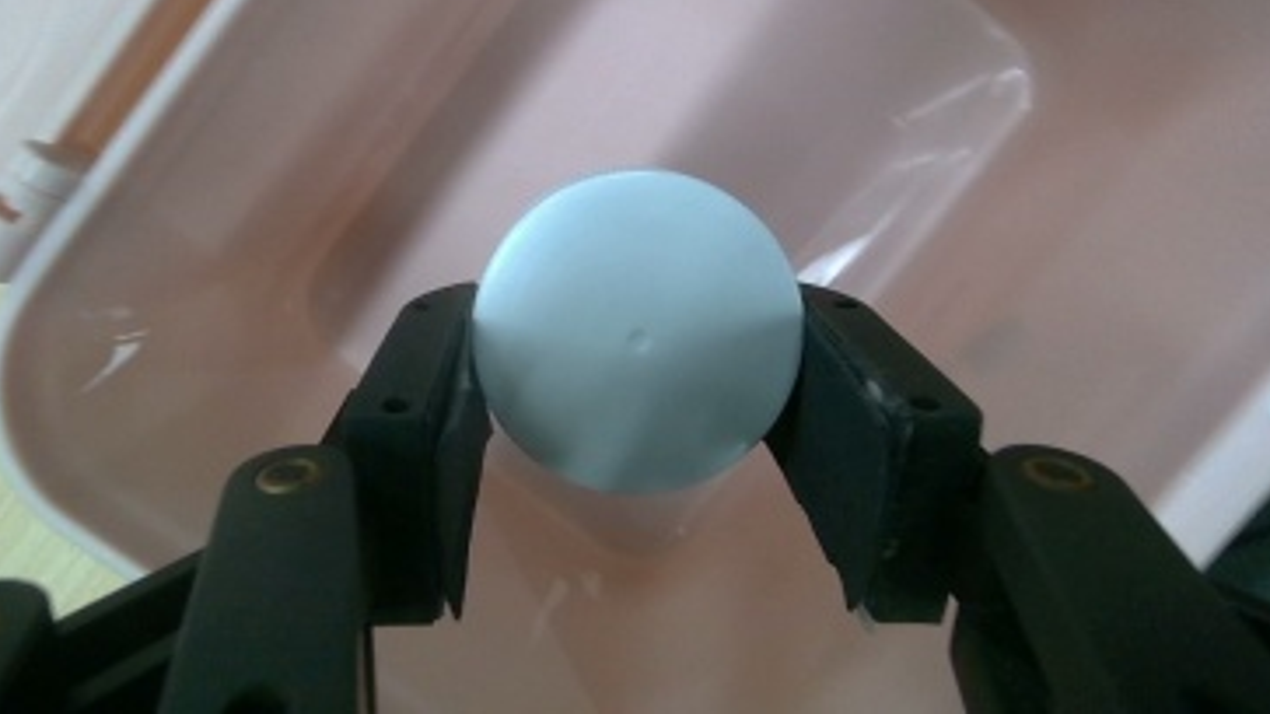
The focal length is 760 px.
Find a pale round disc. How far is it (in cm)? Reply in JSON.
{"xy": [635, 302], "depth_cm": 9.0}
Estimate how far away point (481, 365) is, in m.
0.093
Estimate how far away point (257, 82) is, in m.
0.127
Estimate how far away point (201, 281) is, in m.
0.167
